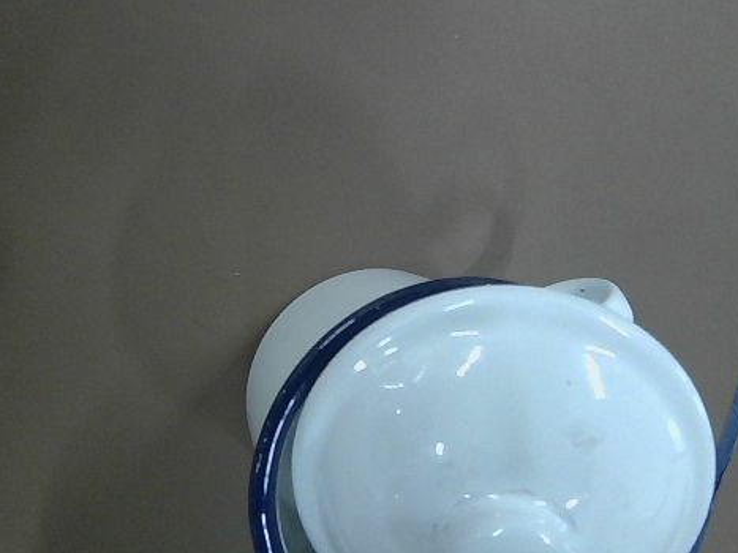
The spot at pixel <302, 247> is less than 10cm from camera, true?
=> no
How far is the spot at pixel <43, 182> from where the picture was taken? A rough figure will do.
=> approx. 26cm
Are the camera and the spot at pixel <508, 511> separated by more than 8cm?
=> yes
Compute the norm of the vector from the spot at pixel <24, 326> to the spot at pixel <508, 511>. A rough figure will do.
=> approx. 19cm
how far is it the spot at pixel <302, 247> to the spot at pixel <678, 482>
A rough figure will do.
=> approx. 16cm
